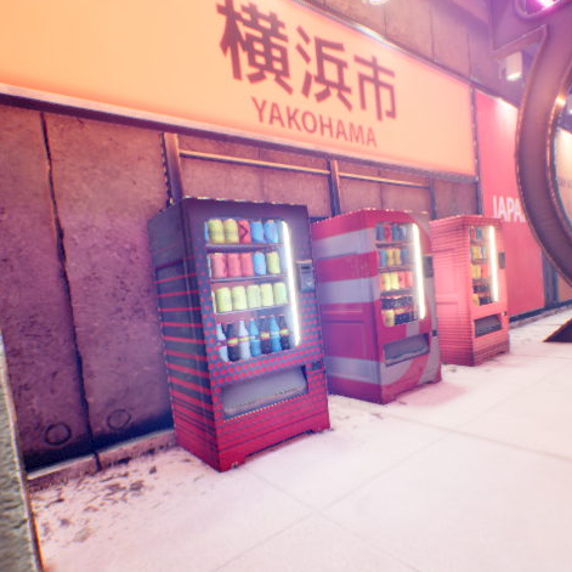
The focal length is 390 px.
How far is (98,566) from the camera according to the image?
6.56 ft

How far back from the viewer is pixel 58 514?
2608mm

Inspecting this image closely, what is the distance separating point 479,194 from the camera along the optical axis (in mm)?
7161

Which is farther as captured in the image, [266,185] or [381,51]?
[381,51]

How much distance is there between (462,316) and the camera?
5.10 meters

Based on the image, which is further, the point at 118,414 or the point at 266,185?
the point at 266,185

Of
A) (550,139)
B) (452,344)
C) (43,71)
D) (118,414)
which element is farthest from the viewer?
(550,139)

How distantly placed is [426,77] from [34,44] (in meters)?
5.12

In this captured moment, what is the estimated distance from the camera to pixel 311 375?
342 cm

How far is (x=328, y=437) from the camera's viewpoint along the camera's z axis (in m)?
3.26

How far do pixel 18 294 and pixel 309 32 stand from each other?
4065mm

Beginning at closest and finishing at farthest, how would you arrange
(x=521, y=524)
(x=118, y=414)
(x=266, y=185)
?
1. (x=521, y=524)
2. (x=118, y=414)
3. (x=266, y=185)

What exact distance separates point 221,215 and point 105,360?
64.9 inches

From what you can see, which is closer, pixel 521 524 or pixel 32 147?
pixel 521 524

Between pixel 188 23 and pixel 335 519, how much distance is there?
168 inches

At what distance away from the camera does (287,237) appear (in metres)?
3.42

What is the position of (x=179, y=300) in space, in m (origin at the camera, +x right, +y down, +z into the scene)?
(-0.84, 0.13, 3.20)

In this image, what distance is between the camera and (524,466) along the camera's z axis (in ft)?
7.65

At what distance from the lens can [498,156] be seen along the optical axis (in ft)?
24.9

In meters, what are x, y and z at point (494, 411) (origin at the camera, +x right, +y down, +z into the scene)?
(1.94, 1.16, 3.35)

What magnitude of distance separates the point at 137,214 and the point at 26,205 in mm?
816

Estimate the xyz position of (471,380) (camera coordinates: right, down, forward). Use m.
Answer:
(2.23, 1.14, 4.39)

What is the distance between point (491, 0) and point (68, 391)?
27.1 feet
